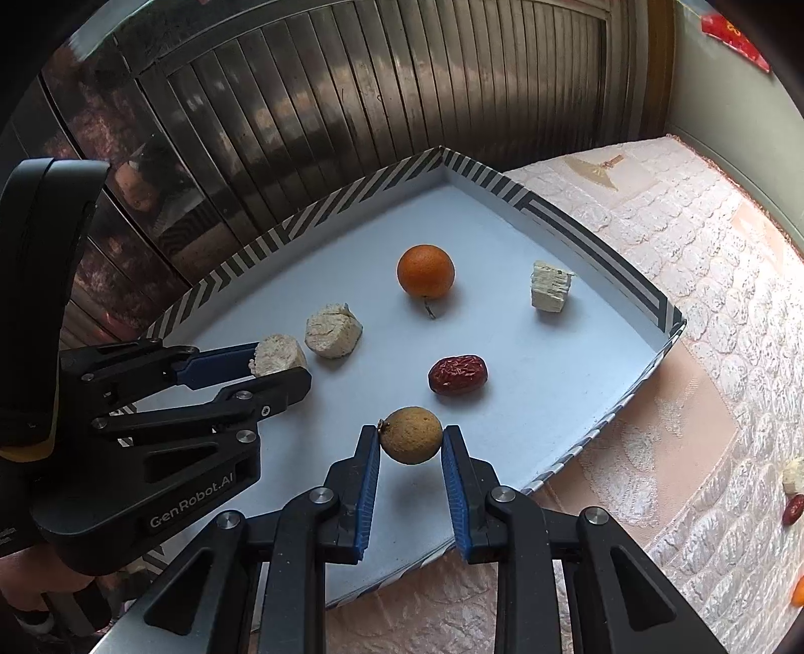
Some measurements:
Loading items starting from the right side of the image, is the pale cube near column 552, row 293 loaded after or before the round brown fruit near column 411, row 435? before
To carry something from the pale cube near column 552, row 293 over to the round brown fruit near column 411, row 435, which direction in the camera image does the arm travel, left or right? left
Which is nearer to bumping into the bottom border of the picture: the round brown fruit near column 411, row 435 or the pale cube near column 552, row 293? the round brown fruit
